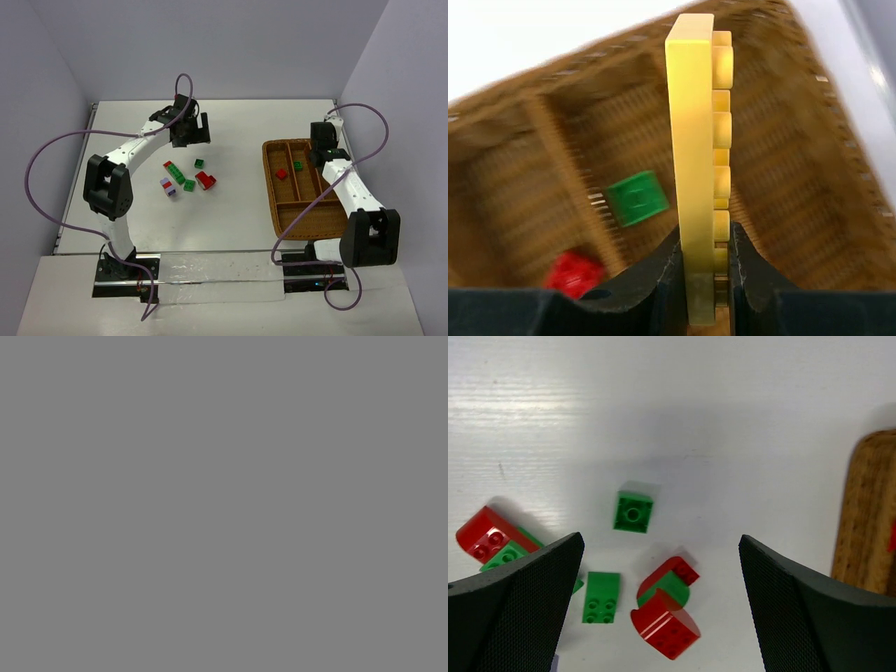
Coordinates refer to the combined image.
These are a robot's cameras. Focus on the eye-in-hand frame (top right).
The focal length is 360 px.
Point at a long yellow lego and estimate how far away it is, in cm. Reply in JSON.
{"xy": [696, 141], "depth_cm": 9.1}
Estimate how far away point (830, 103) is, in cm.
25.7
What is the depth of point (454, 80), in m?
0.276
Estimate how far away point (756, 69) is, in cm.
30.4
